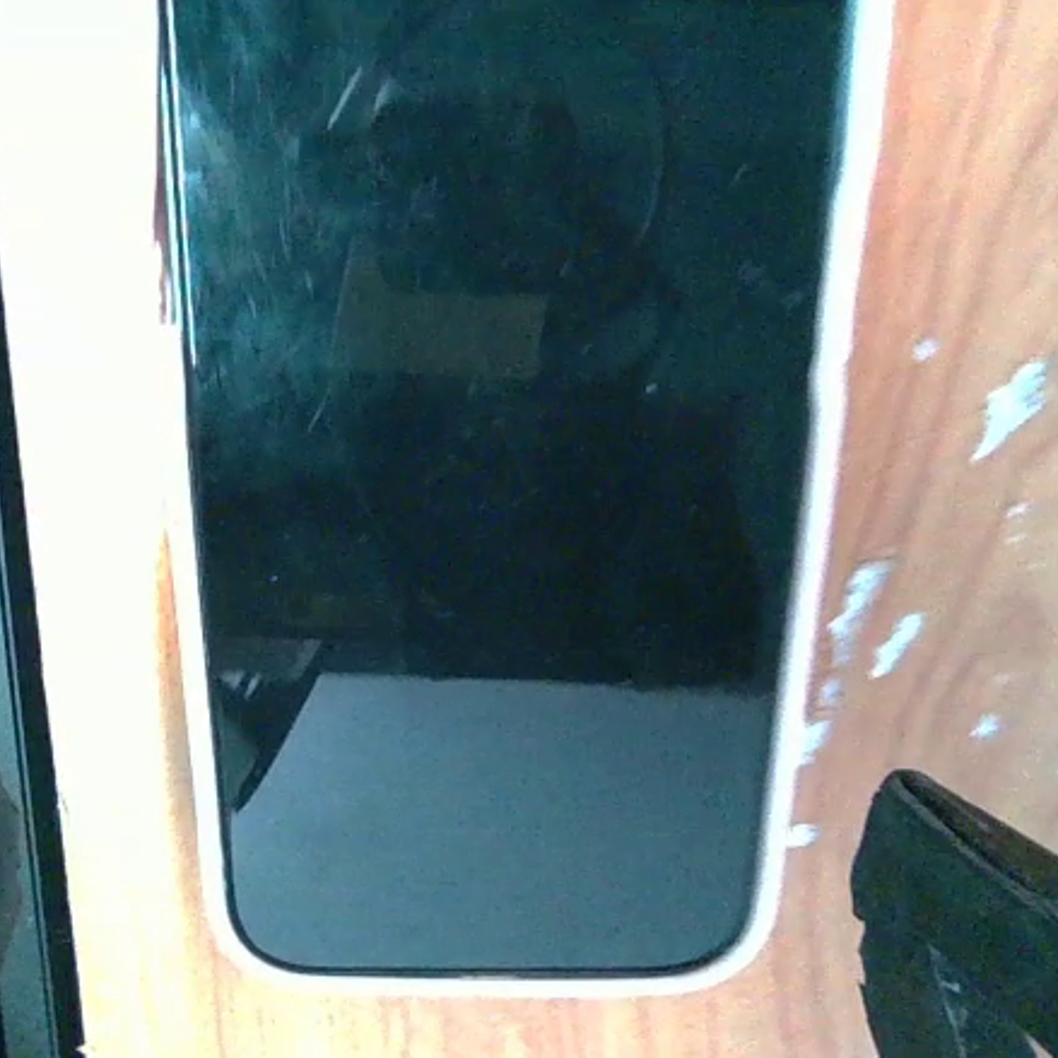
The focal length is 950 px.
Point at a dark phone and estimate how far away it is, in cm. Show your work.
Location: (507, 153)
Endpoints: (189, 439), (808, 439)
Size in pixels = 808 - 189 = 619 px
True size ≈ 7.1 cm
Distance = focal length * true size / size in pixels = 950 * 7.1 / 619 = 10.9 cm
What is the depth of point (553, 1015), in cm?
14.5
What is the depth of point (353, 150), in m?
0.10
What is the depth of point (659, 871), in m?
0.13
